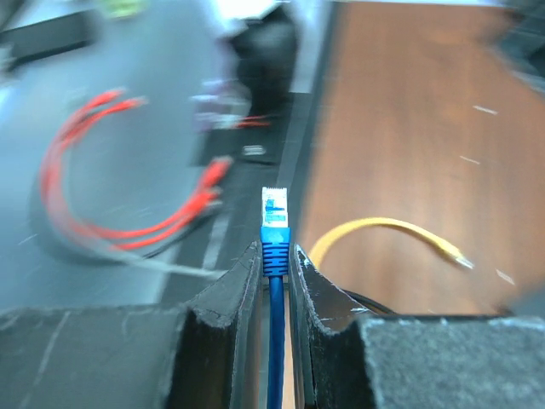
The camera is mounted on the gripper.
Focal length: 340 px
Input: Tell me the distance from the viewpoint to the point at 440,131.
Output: ~44.3 centimetres
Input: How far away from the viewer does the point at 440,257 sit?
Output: ~37.3 centimetres
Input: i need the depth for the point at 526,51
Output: ~11.9 centimetres
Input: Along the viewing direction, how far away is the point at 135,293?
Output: ~38.7 centimetres
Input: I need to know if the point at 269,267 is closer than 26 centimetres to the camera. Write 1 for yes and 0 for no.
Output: 1
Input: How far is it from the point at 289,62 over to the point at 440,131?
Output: ~22.1 centimetres
